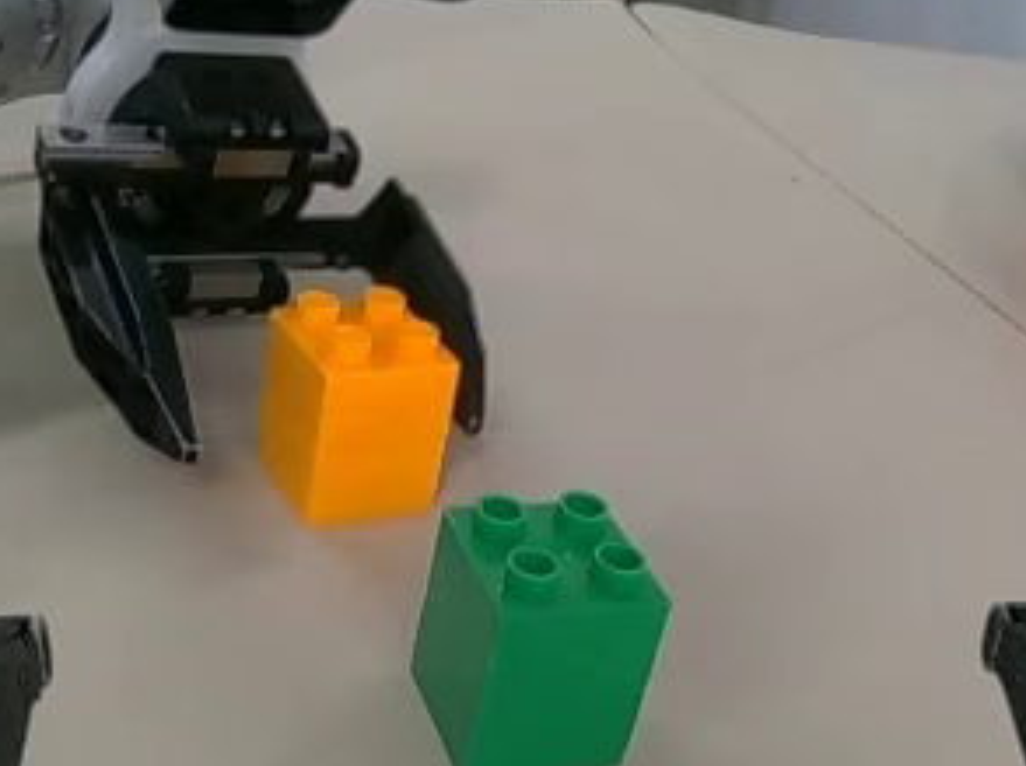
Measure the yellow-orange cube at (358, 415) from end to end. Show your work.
Real span ~ 4.9 cm
Opposite edges: (351, 518), (367, 295)
Apparent span = sqrt((367 - 351)**2 + (518 - 295)**2) = 224 px
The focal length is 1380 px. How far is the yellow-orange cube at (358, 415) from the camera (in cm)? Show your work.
Distance from the camera = focal length * real span / apparent span = 1380 * 4.9 / 224 = 30.2 cm
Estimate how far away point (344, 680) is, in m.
0.267
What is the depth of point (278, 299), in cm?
37.5
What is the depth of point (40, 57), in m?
0.361
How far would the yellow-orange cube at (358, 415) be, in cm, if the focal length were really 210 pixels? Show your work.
Distance from the camera = focal length * real span / apparent span = 210 * 4.9 / 224 = 4.6 cm
